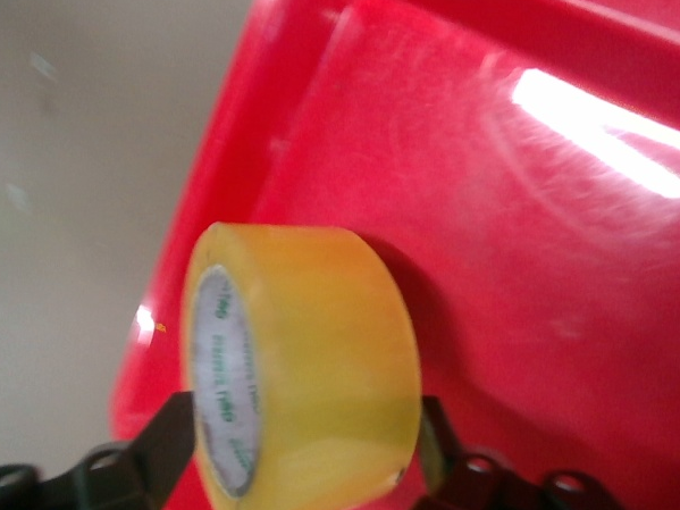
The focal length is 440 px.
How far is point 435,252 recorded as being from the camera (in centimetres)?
17.5

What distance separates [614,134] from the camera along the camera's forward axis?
0.449ft

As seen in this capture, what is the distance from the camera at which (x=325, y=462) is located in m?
0.12

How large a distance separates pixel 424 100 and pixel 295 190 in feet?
0.25

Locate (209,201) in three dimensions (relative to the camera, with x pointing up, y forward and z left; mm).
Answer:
(27, 219, 65)

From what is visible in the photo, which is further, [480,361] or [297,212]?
[297,212]

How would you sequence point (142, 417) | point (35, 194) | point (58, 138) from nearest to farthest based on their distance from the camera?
1. point (142, 417)
2. point (58, 138)
3. point (35, 194)

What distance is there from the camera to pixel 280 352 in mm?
112

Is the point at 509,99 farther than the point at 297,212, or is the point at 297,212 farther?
the point at 297,212

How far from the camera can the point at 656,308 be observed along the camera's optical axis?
5.28 inches

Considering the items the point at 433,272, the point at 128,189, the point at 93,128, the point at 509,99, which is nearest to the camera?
the point at 509,99

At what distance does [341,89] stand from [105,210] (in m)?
0.22

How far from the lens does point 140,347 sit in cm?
25.9

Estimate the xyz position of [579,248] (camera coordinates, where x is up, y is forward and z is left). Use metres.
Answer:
(0.002, 0.145, -0.079)

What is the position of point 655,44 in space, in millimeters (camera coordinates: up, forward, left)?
(54, 112, -81)

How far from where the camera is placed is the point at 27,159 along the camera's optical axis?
0.39 m

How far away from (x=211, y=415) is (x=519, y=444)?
0.378 feet

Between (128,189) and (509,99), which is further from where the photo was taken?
(128,189)

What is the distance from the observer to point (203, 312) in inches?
6.51

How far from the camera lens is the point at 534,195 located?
152 millimetres

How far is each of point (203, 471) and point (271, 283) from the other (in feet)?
0.30

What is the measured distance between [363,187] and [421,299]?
0.05 m

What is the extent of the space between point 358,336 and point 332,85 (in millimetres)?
126
